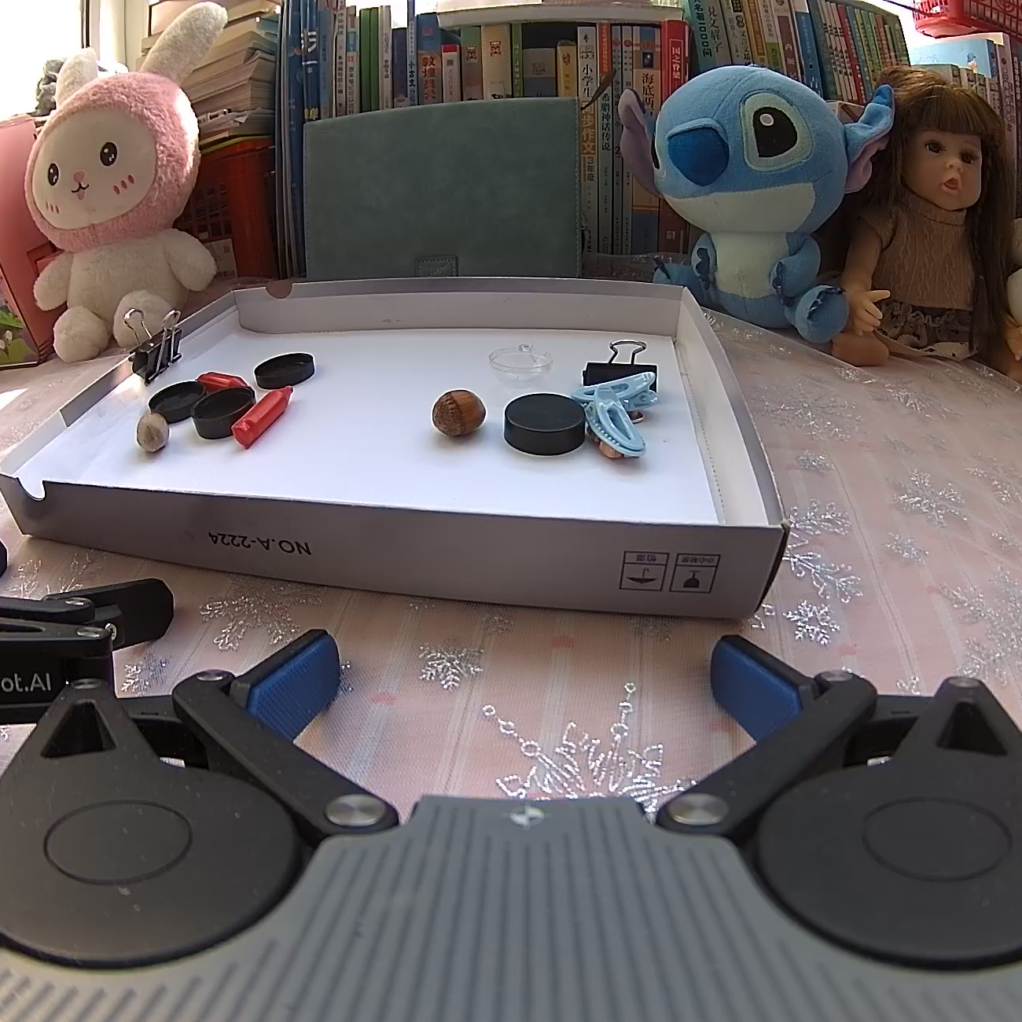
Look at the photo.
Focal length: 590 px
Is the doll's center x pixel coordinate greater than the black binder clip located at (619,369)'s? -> yes
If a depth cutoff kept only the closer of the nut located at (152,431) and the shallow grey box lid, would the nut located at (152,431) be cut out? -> yes
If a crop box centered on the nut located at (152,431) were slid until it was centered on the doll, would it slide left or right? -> right
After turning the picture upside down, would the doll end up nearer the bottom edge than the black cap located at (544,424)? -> yes
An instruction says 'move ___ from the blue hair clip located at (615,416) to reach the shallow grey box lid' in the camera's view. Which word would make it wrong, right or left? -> right
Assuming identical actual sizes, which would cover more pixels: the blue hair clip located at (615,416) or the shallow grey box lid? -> the shallow grey box lid
